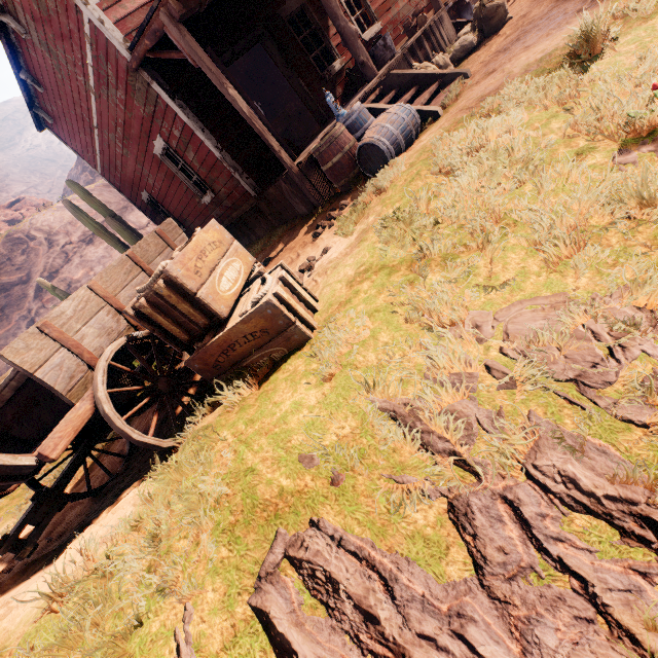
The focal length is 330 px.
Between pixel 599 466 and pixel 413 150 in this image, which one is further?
pixel 413 150

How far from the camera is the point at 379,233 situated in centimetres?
311

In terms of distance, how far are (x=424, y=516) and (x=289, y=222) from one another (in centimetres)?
678

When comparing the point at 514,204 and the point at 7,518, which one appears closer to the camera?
the point at 514,204

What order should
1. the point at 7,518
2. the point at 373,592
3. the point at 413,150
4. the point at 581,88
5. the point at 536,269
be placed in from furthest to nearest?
the point at 7,518 > the point at 413,150 > the point at 581,88 > the point at 536,269 > the point at 373,592

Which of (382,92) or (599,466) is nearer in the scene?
(599,466)

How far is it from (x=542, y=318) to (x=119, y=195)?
135 ft

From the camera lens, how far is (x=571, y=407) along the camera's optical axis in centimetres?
162

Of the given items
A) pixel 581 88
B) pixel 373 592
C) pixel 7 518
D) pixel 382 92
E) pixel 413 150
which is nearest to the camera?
pixel 373 592

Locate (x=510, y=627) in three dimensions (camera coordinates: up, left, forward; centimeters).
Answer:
(-116, -71, 128)

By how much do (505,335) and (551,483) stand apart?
0.82 metres

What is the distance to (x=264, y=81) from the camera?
1567cm

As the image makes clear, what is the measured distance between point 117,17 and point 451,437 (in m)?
8.67

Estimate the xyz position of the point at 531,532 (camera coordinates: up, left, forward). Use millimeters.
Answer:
(-887, -883, 1438)

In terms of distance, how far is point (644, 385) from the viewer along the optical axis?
1458mm

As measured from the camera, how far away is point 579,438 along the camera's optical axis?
1548 mm

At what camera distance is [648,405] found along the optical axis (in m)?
1.53

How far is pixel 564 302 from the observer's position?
1.96m

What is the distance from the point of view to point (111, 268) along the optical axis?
11.0 feet

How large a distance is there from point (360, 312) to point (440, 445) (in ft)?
3.86

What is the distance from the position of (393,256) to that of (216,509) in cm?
227

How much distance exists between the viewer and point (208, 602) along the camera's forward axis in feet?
4.89

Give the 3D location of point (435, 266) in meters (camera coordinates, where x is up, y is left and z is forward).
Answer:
(0.49, -0.84, 2.61)
